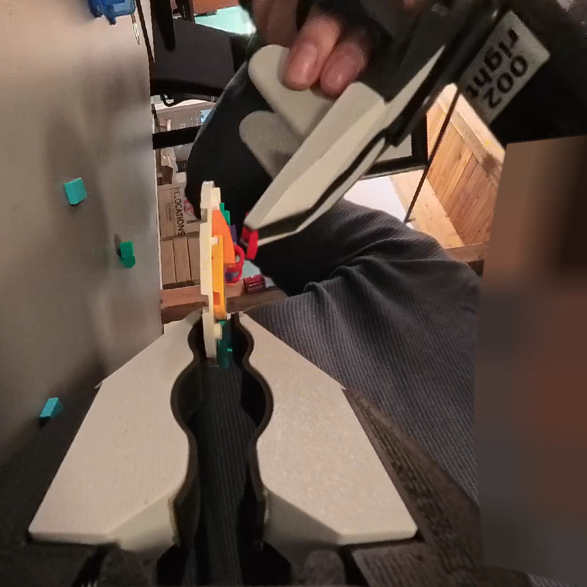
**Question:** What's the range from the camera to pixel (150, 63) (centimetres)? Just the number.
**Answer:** 58.9

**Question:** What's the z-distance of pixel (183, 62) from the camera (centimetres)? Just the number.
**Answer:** 104.9

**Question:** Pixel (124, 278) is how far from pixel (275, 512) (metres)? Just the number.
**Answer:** 0.184

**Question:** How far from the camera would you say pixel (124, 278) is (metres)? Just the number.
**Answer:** 0.215

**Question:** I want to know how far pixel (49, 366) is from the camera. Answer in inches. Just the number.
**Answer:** 4.1

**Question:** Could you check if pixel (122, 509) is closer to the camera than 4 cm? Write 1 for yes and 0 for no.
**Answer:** 0

